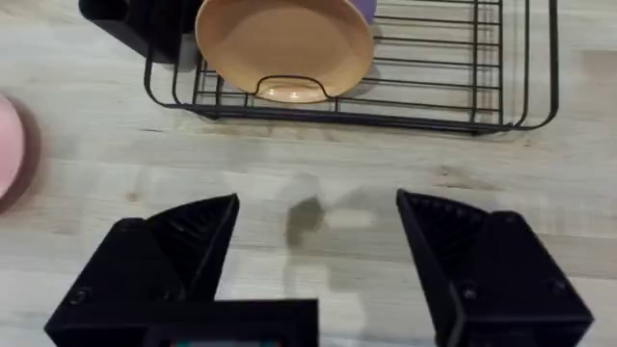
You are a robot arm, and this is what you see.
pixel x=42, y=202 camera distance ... 17.0 in
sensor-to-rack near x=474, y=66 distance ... 16.6 in
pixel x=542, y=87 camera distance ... 16.6 in
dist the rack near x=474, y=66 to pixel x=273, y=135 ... 10.1 in
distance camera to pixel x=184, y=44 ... 16.7 in
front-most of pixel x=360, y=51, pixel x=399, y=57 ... pixel x=360, y=51
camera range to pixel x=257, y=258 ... 16.1 in
